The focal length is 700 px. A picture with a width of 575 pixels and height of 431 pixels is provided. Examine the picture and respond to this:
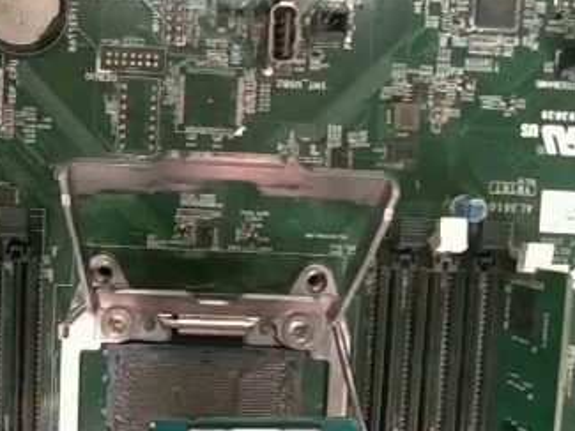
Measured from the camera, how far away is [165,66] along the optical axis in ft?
0.599

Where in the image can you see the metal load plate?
(225, 172)

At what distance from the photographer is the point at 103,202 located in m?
0.181

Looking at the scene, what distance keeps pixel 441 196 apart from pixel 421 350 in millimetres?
42

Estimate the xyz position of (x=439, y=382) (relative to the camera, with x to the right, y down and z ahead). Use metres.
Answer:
(0.041, 0.045, 0.192)

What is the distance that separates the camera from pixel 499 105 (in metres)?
0.197

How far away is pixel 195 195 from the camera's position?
0.606ft

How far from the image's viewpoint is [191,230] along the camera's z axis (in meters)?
0.185

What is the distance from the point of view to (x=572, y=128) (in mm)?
200

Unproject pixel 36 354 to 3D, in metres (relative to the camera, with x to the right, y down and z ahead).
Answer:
(-0.066, 0.036, 0.177)

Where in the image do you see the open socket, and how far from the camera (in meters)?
[195, 387], 0.181 meters

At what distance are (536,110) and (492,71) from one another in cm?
1.6

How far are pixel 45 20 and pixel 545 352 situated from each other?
0.146 metres

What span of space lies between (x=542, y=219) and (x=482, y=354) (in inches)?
1.59

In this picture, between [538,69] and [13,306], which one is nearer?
[13,306]

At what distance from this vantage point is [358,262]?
186 mm

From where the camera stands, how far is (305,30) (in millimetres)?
187
